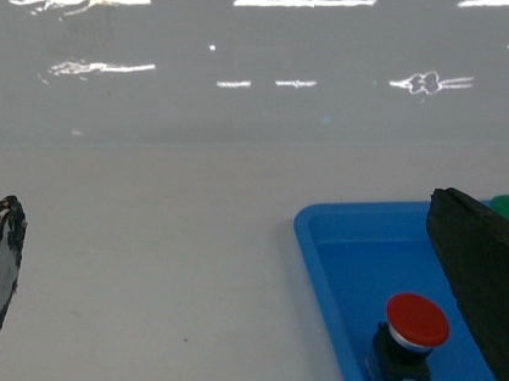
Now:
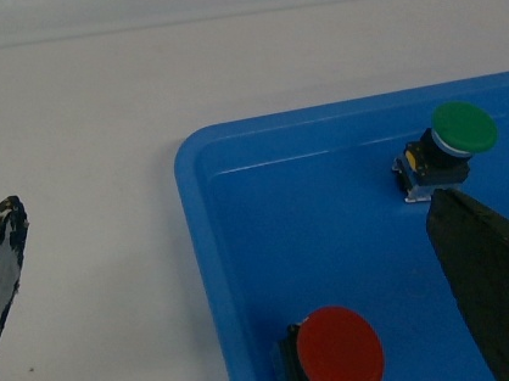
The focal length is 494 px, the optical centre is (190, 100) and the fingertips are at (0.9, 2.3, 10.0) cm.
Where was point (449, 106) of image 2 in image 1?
[503, 197]
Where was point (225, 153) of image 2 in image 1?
[331, 224]
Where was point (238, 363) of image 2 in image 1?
[345, 356]
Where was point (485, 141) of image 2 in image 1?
out of view
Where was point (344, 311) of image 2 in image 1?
[417, 297]
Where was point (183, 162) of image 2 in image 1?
[300, 221]
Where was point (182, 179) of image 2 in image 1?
[300, 231]
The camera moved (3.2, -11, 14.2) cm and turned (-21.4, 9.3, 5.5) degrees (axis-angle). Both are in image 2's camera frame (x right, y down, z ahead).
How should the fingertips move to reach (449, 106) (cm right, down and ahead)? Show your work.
In image 1: (503, 197)
Lens distortion: small
Without the rotation = (503, 197) rotated by (21.4, -9.3, -5.5) degrees = (400, -15)
Shift in y = -15 - 106 = -121 px
Pixels from centre = -15 - 100 = -115 px
Depth = (focal length * move down - pixels from centre * move ahead) / shift = (494 * (-11) - (-115) * 14.2) / (-121) = (-5434 - (-1633)) / (-121) = -3801 / (-121) = 31.4 cm
Right of the camera = (x - centre x) * depth / focal length = (449 - 190) * 31.4 / 494 = 16.5 cm
Down from the camera = (y - centre y) * depth / focal length = (106 - 100) * 31.4 / 494 = 0.4 cm
From the fingertips = (right, down, depth) - fingertips = (16.5, 0.4, 31.4) - (0.9, 2.3, 10.0) = (15.6, -1.9, 21.4) cm
Between the fingers? no
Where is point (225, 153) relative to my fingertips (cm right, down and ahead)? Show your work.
In image 1: (331, 224)
Lens distortion: small
Without the rotation = (331, 224) rotated by (21.4, -9.3, -5.5) degrees = (247, 26)
Shift in y = 26 - 153 = -127 px
Pixels from centre = 26 - 100 = -74 px
Depth = (focal length * move down - pixels from centre * move ahead) / shift = (494 * (-11) - (-74) * 14.2) / (-127) = (-5434 - (-1050.8)) / (-127) = -4383.2 / (-127) = 34.5 cm
Right of the camera = (x - centre x) * depth / focal length = (225 - 190) * 34.5 / 494 = 2.4 cm
Down from the camera = (y - centre y) * depth / focal length = (153 - 100) * 34.5 / 494 = 3.7 cm
From the fingertips = (right, down, depth) - fingertips = (2.4, 3.7, 34.5) - (0.9, 2.3, 10.0) = (1.5, 1.4, 24.5) cm
Between the fingers? no
